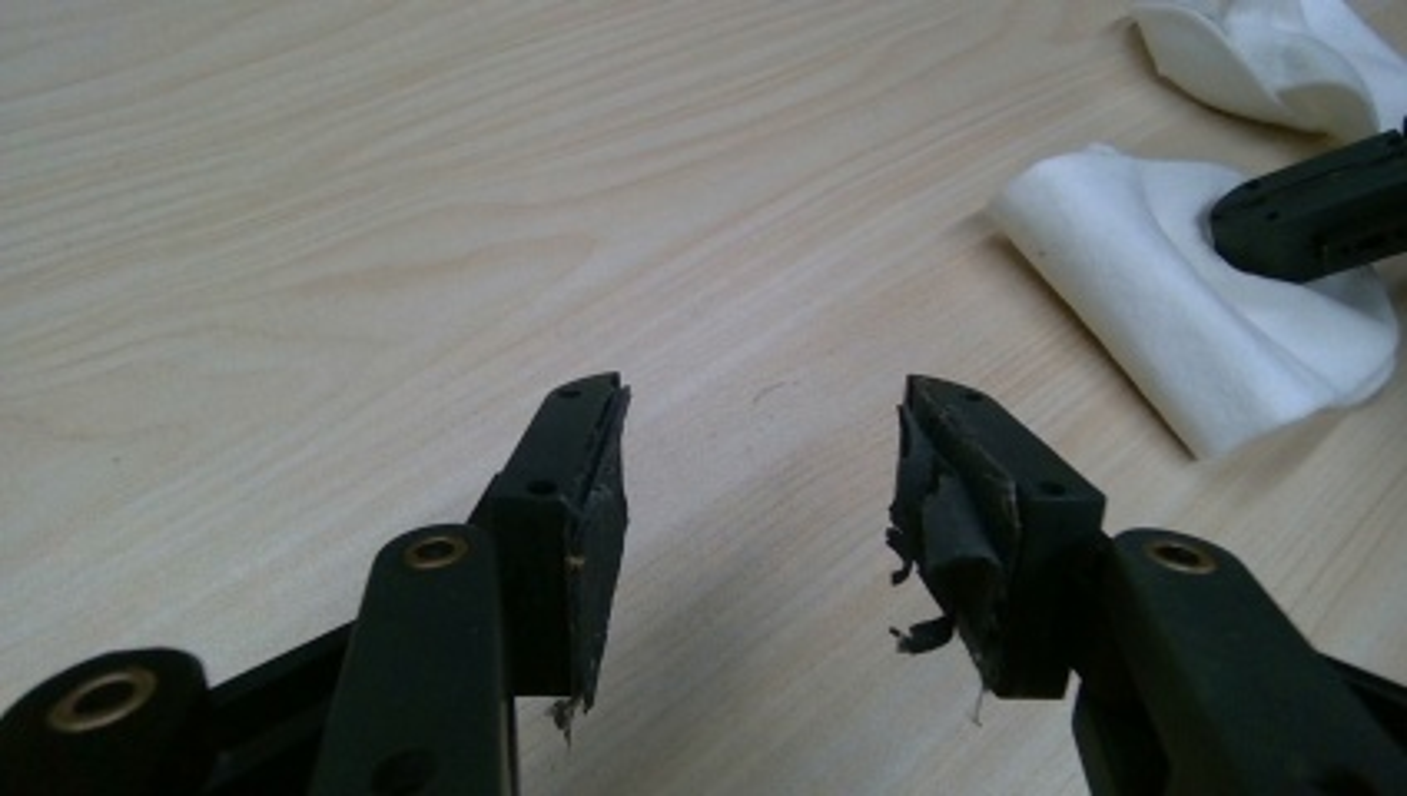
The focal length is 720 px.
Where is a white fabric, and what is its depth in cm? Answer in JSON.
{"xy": [1249, 349], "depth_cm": 16.7}
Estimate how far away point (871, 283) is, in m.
0.183
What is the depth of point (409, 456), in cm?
14.1
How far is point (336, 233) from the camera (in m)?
0.169
